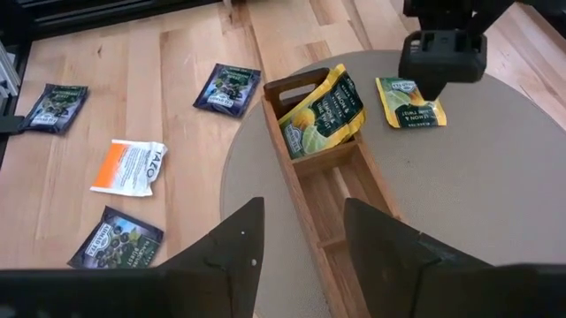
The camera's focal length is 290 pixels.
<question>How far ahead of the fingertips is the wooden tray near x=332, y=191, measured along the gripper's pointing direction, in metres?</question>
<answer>0.166 metres</answer>
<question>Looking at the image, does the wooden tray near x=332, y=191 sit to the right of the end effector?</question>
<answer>Yes</answer>
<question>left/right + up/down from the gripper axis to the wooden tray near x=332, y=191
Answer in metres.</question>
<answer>Right 0.042 metres, then down 0.076 metres</answer>
